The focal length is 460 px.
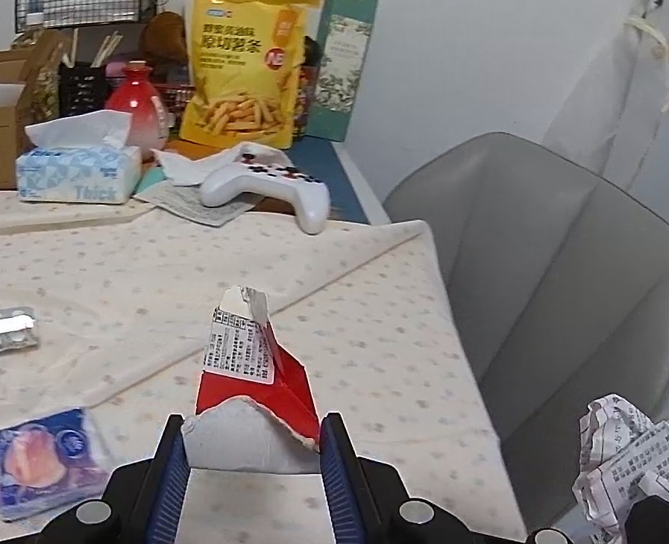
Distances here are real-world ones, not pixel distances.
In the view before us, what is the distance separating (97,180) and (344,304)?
0.30 m

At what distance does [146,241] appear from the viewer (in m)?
0.44

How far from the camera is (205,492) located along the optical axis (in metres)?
0.23

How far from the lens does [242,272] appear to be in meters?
0.40

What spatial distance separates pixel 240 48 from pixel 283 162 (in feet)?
0.75

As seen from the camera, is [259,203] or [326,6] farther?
[326,6]

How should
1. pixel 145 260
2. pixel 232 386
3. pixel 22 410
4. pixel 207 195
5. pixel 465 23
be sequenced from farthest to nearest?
pixel 465 23 → pixel 207 195 → pixel 145 260 → pixel 22 410 → pixel 232 386

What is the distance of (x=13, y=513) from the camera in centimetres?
17.0

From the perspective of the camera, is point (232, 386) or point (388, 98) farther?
point (388, 98)

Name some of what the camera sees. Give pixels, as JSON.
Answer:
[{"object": "torn red carton", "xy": [253, 386]}]

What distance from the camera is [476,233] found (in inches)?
25.31

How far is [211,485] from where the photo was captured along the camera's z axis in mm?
235

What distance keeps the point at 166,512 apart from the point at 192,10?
0.77 meters

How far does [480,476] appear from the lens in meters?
0.29

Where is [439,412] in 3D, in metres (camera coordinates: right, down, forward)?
(0.083, 0.104, 0.333)

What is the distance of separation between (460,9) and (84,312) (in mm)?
955

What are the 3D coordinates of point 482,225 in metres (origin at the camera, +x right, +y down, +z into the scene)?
(0.214, -0.068, 0.638)

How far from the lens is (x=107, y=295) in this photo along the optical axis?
1.113 ft
